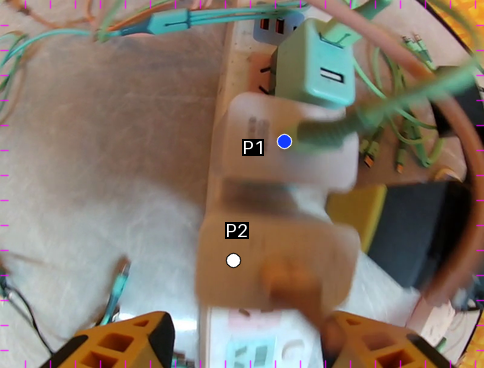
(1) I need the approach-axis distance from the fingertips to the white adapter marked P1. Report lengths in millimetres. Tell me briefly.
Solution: Roughly 20 millimetres ahead of the tips.
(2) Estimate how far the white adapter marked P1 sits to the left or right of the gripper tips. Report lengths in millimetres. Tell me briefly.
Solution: 11 millimetres right, more or less.
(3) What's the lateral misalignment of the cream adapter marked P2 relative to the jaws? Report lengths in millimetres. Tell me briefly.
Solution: Approximately 5 millimetres left.
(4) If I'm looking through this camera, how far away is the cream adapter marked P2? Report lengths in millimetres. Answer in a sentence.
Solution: That's 74 millimetres.
